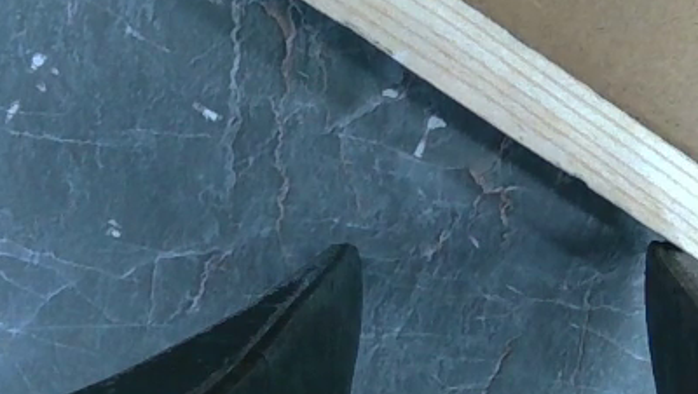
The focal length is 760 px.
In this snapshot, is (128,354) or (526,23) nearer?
(526,23)

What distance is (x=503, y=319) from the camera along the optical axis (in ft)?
0.509

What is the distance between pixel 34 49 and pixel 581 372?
0.125m

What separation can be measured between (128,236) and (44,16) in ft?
0.144

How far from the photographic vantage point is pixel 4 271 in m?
0.165

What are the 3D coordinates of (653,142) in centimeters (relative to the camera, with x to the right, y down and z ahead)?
(5.3, -1.0, 12.5)

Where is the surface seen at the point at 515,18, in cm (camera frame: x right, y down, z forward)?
(2.9, -3.2, 12.9)

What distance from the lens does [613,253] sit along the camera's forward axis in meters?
0.149

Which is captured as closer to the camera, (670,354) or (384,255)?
(670,354)

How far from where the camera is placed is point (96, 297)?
0.164m

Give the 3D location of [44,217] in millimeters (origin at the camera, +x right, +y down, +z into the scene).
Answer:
(-57, 4, 162)

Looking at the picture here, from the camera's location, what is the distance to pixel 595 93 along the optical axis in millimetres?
127

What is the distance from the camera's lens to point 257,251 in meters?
0.158

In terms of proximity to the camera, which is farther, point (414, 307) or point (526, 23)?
point (414, 307)

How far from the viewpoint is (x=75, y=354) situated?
0.168m

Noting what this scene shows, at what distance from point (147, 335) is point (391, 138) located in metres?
0.064

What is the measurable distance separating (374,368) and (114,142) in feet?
0.223

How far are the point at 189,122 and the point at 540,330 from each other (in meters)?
0.081

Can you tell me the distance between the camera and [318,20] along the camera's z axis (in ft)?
0.481

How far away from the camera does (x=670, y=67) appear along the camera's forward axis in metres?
0.128

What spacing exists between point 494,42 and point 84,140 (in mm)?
82
